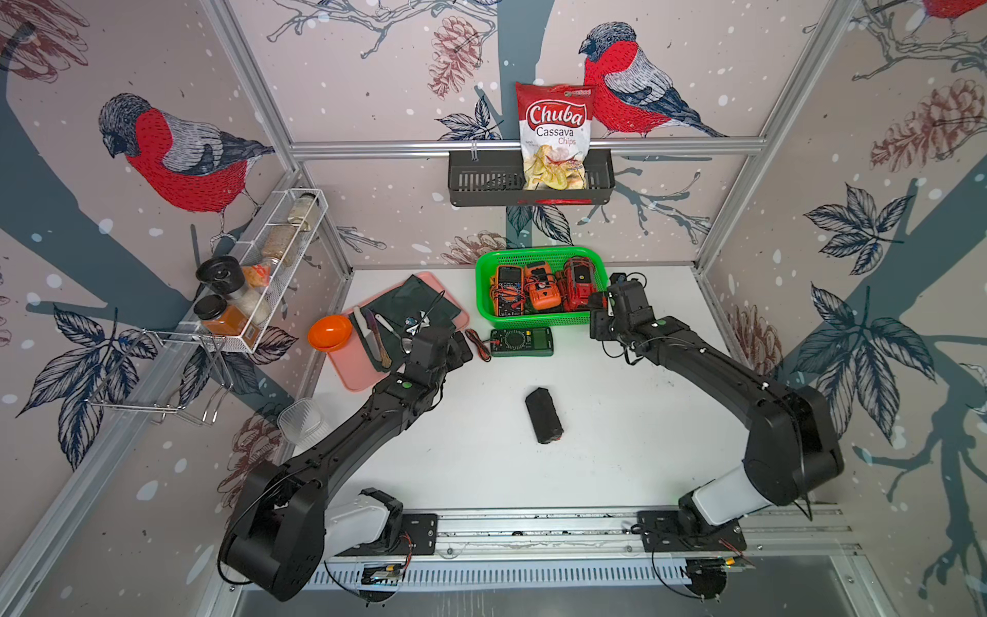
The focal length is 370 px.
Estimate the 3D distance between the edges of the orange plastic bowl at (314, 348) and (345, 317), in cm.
10.9
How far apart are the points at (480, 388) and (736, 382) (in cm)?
60.3
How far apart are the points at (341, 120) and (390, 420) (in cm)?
75.0
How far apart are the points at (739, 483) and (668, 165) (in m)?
0.813
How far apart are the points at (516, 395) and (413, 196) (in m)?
0.637
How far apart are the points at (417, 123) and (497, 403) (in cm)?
72.2
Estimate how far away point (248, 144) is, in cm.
83.3
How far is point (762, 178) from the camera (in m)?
0.988
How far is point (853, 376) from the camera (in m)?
0.740
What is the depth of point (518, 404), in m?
0.927
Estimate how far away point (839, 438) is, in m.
0.775
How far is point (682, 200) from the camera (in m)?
1.127
